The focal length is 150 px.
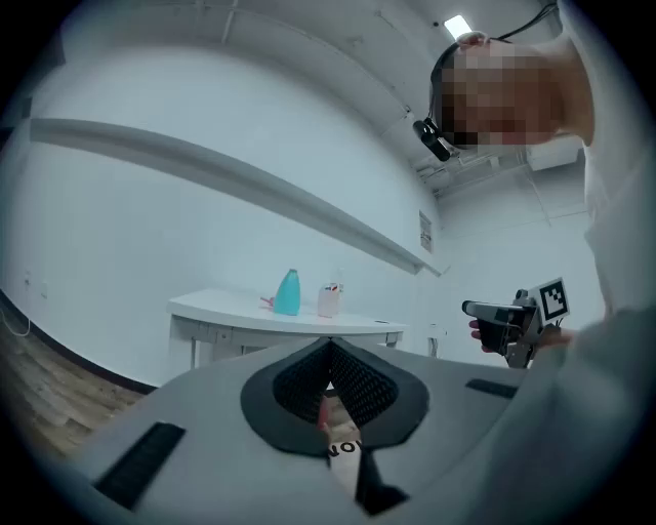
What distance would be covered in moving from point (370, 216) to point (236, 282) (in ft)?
3.714

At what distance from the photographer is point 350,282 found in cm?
127.6

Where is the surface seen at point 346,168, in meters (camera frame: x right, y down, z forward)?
(0.130, -0.807, 1.213)

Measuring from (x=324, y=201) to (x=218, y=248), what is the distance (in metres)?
0.748

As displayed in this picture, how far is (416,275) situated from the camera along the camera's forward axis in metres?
1.906

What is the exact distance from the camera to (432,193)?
92.34 inches

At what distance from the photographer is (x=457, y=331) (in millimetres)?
1667

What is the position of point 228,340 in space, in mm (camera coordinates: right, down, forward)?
(-230, 175, 285)

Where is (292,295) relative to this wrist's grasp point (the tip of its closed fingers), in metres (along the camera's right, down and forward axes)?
(-0.125, 0.048, 0.341)

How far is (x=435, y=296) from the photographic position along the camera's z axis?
2053mm

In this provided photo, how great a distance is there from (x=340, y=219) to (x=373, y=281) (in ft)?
2.125

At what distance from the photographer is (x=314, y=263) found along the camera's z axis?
112.1 cm

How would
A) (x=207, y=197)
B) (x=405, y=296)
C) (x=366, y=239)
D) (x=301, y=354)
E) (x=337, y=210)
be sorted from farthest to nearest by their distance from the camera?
(x=405, y=296), (x=366, y=239), (x=337, y=210), (x=207, y=197), (x=301, y=354)

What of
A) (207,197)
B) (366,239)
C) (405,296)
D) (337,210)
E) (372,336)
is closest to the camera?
(372,336)

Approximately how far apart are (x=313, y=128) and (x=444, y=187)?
8.158ft

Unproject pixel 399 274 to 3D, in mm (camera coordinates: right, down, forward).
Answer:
(767, 137, 1680)

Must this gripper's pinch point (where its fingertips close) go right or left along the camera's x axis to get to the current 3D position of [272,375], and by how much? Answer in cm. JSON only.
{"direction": "left", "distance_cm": 3.5}

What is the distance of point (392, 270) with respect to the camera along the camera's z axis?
1.608 metres

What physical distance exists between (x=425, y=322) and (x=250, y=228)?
2297 mm

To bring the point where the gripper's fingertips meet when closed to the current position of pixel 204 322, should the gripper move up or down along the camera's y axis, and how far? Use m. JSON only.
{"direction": "down", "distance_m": 0.072}

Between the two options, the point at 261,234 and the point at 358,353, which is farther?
the point at 261,234

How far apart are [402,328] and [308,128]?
153.1 cm

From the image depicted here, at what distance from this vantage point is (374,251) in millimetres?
1485

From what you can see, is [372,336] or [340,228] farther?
[340,228]

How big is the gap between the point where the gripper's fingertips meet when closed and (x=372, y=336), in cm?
50.1

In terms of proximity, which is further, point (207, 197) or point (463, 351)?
point (463, 351)

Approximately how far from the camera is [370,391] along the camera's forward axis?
0.212 ft
